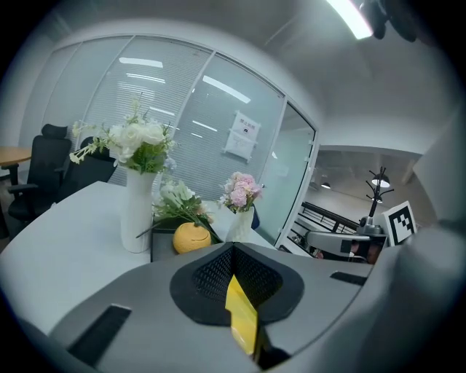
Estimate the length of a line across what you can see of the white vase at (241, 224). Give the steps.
True size: about 5.9 cm
Edge pixels: (233, 222), (250, 227)
Size in the image = sqrt((250 - 233)^2 + (227 - 222)^2) = 18 px
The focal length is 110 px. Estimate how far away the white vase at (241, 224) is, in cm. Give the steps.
Distance = focal length * true size / size in the image = 110 * 5.9 / 18 = 36.1 cm
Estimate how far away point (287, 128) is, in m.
1.72
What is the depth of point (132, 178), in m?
0.20
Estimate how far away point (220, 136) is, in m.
1.09
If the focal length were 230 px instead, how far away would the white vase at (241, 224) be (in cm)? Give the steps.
Distance = focal length * true size / size in the image = 230 * 5.9 / 18 = 75.4 cm
